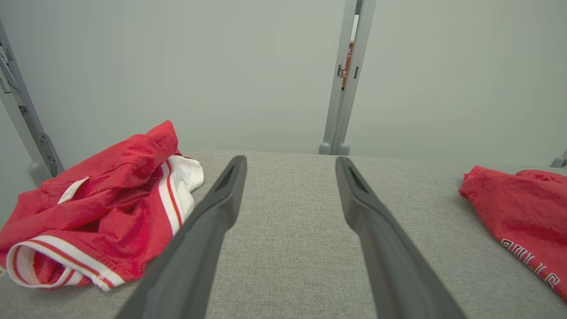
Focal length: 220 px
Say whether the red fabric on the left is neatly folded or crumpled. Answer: Crumpled in a heap
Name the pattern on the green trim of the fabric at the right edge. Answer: The trim on that fabric isn't green; it is a white, angular, key-like pattern on red.
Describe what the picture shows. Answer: Two dark gripper fingers reach over a grey surface with red fabric items lying on the left and right, in front of pale panels and metal posts.
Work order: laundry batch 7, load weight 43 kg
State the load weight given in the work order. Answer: 43 kg
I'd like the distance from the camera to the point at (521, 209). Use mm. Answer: 247
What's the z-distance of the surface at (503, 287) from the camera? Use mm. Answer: 212
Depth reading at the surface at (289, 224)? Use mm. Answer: 267
